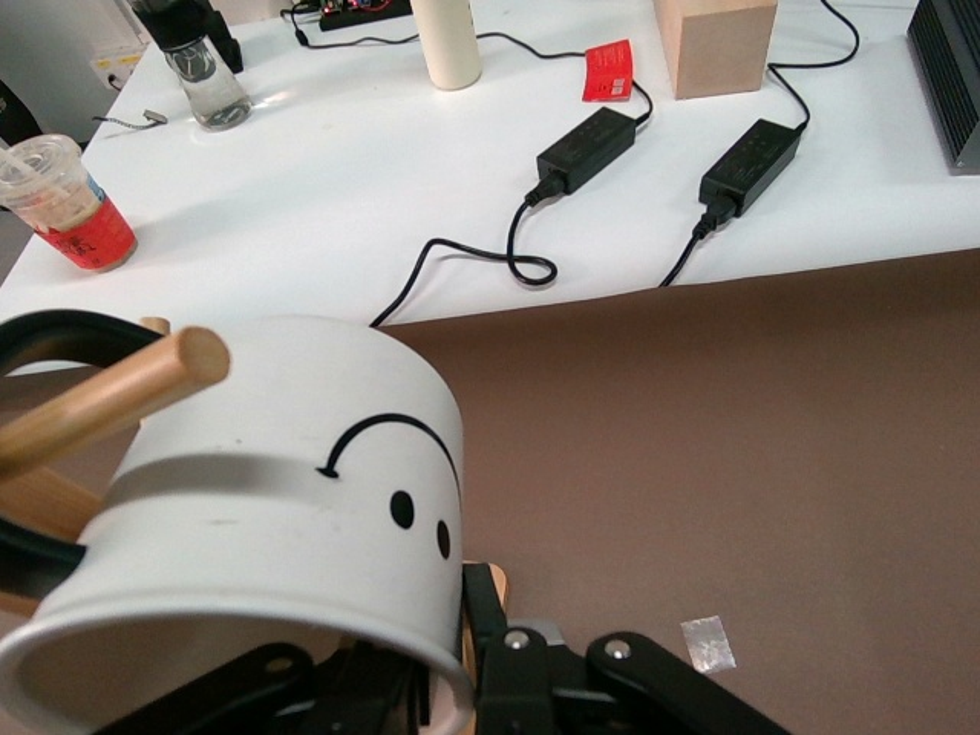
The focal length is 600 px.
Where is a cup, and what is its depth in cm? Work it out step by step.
Pixel: (49, 190)
Edge pixels: (32, 225), (97, 184)
Size in the image = √((97 - 32)² + (225 - 184)²) = 77 px
Real size ≈ 7.3 cm
Distance from the camera = focal length · real size / size in the image = 600 · 7.3 / 77 = 56.9 cm
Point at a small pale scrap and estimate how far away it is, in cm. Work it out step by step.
Pixel: (709, 650)
Edge pixels: (690, 651), (726, 639)
Size in the image = √((726 - 690)² + (651 - 639)²) = 38 px
Real size ≈ 2.3 cm
Distance from the camera = focal length · real size / size in the image = 600 · 2.3 / 38 = 36.3 cm
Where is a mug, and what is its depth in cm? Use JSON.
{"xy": [280, 509], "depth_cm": 11.2}
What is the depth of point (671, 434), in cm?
43.2
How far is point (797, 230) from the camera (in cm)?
53.4
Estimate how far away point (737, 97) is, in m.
0.655
